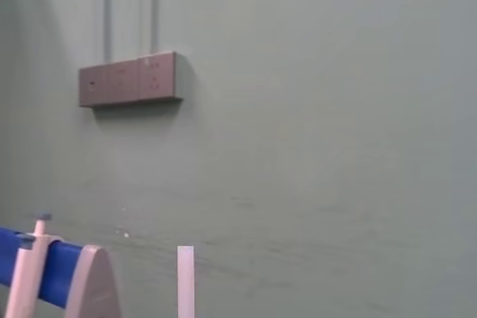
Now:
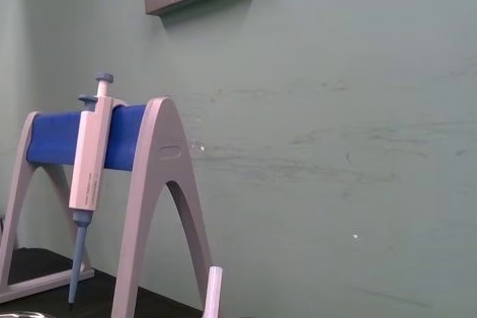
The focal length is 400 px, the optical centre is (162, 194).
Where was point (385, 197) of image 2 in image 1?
[280, 301]
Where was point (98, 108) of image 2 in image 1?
[35, 247]
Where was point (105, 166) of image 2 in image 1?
[39, 297]
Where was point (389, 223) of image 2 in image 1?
out of view
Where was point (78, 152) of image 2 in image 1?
[14, 286]
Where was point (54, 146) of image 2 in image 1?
out of view
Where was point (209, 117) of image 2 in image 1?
[133, 209]
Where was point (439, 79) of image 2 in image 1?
[321, 211]
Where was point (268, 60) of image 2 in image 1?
[188, 168]
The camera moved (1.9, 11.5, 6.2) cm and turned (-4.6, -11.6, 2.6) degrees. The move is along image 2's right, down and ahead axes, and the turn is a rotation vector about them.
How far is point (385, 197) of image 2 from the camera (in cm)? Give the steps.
Match in image 1: (280, 301)
Lens distortion: small
With the camera's turn undone = (280, 301) rotated by (4.6, 11.6, -2.6) degrees = (376, 267)
Shift in y = 267 - 197 = 70 px
Pixels from centre = 267 - 194 = 73 px
Depth = (focal length * move down - pixels from centre * move ahead) / shift = (400 * 11.5 - 73 * 6.2) / 70 = (4600 - 452.6) / 70 = 4147.4 / 70 = 59.2 cm
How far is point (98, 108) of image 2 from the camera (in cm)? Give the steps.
Match in image 1: (35, 247)
Lens distortion: small
With the camera's turn undone = (35, 247) rotated by (4.6, 11.6, -2.6) degrees = (122, 217)
Shift in y = 217 - 108 = 109 px
Pixels from centre = 217 - 194 = 23 px
Depth = (focal length * move down - pixels from centre * move ahead) / shift = (400 * 11.5 - 23 * 6.2) / 109 = (4600 - 142.6) / 109 = 4457.4 / 109 = 40.9 cm
